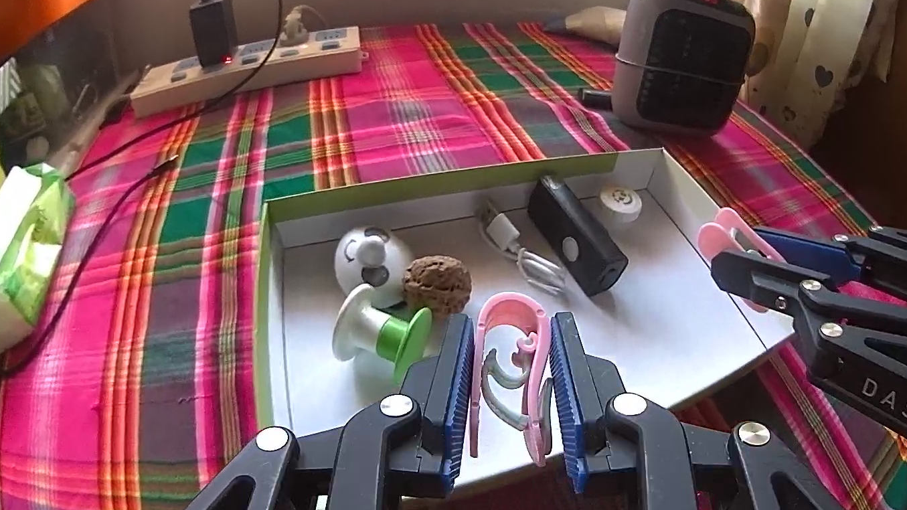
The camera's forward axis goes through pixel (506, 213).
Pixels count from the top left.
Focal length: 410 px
Input: Determine the vector, in m, from the camera's origin to the pink clip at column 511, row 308, with components along x right, y down, z forward.
Output: (0.001, 0.026, 0.117)
Input: Assuming the axes x right, y down, z forward, what is the location of the walnut in m relative to the camera?
Output: (-0.029, 0.028, 0.167)
